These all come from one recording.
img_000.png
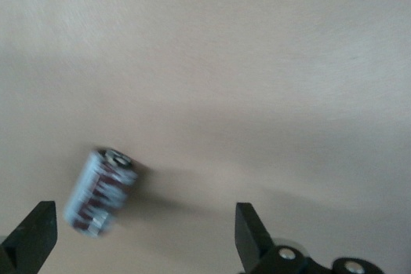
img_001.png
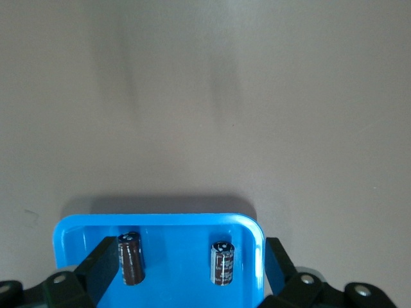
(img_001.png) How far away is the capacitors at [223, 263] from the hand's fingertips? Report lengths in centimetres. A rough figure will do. about 16 cm
